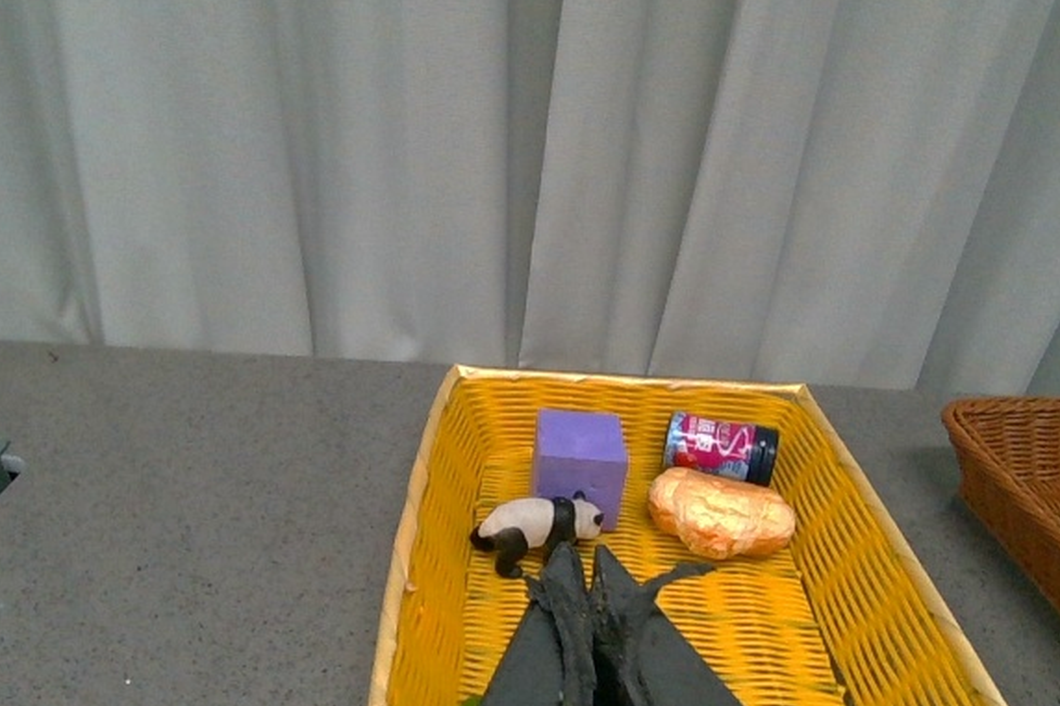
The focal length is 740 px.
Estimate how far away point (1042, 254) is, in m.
0.650
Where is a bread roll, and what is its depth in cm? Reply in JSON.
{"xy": [719, 516], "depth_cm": 46.6}
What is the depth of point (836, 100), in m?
0.578
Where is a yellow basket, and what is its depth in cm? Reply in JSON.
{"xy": [831, 634], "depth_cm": 44.3}
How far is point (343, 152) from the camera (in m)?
0.618
